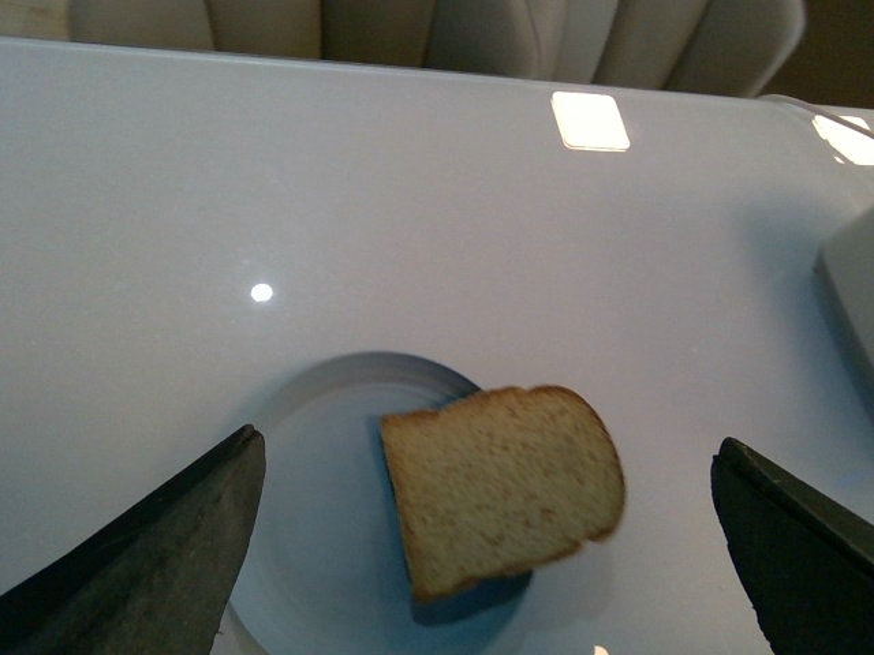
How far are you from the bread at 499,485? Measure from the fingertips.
about 23.5 centimetres
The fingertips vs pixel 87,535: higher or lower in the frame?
higher
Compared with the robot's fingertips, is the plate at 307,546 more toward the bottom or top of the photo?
bottom
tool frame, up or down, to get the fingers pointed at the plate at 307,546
down
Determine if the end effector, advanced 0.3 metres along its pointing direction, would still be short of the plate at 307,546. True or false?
false
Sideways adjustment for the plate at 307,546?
8.5 centimetres left
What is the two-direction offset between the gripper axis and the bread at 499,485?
2.9 centimetres right, 17.0 centimetres down
